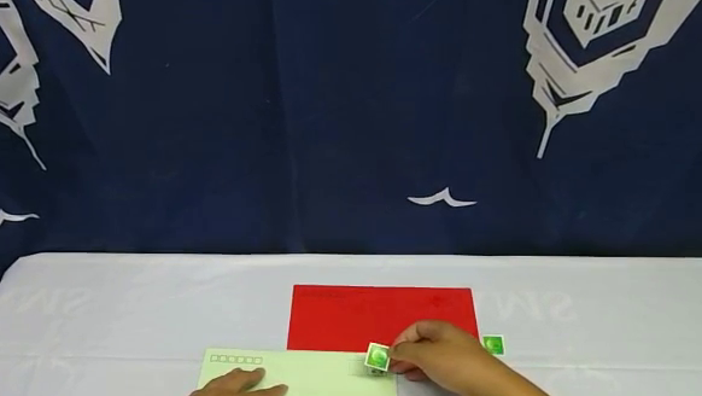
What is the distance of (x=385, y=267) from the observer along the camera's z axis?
758 mm

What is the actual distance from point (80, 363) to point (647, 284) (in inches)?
27.12

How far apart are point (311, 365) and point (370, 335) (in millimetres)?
80

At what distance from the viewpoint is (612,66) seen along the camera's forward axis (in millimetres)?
570

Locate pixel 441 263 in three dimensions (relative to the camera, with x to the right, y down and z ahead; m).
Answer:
(0.118, 0.099, 0.771)

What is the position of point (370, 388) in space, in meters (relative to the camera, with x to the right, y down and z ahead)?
(0.022, 0.230, 0.607)

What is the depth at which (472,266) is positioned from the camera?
77.1 centimetres

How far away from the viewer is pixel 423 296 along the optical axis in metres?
0.712

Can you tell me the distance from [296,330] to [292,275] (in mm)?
96

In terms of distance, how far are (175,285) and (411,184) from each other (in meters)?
0.328

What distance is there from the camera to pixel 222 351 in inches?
24.64

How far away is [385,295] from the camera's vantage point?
70.9 cm

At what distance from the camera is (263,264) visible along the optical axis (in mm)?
748

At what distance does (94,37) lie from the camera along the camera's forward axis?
19.69 inches

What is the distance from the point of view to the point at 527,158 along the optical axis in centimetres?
67.0

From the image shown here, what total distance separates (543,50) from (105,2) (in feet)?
1.279

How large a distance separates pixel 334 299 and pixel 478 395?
0.246 metres

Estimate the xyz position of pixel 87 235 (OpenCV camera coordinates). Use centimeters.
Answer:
(-34.9, 5.4, 72.9)
